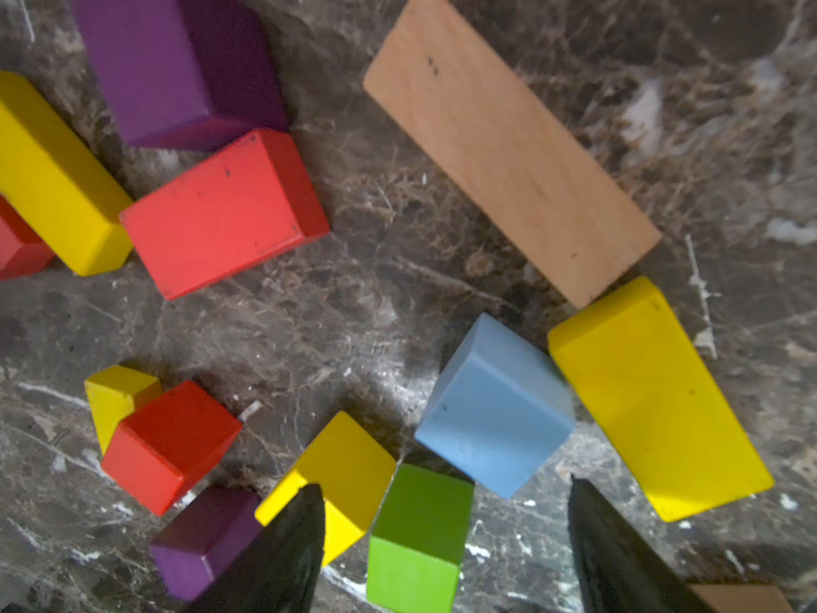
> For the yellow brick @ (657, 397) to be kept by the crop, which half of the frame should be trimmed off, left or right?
left
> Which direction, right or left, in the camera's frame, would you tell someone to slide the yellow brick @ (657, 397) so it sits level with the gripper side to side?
left
